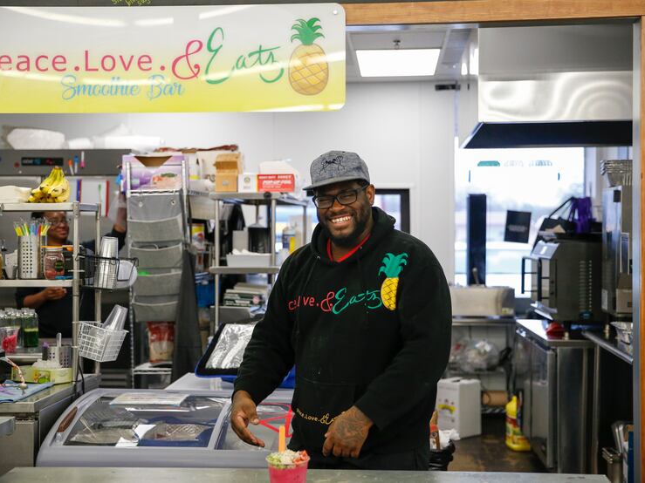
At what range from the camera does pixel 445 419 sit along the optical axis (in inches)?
259

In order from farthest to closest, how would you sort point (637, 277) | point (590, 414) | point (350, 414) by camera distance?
point (590, 414)
point (637, 277)
point (350, 414)

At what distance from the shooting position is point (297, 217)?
7222mm

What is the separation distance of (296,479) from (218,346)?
211 cm

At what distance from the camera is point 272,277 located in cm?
635

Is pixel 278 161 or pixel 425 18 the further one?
pixel 278 161

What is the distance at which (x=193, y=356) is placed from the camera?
18.1ft

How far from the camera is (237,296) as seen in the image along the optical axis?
5771 mm

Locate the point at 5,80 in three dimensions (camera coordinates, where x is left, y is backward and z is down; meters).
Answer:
(1.47, -3.54, -0.75)

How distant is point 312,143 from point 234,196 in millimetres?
3380

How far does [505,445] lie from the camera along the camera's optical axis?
630cm

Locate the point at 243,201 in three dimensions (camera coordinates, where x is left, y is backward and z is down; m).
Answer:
(0.63, -6.10, -0.32)

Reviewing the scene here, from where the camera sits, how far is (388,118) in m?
8.64

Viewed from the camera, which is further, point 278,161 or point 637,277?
point 278,161

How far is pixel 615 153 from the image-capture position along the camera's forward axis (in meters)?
6.73

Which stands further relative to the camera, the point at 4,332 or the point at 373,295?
the point at 4,332

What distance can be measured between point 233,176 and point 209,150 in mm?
969

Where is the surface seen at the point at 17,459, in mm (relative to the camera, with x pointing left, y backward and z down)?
(1240, -3118, 887)

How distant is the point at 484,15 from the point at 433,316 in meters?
1.61

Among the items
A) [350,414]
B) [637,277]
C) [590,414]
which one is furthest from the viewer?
[590,414]

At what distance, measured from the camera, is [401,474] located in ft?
7.43

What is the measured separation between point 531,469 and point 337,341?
3697 millimetres

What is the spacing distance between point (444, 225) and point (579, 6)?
5.30 metres
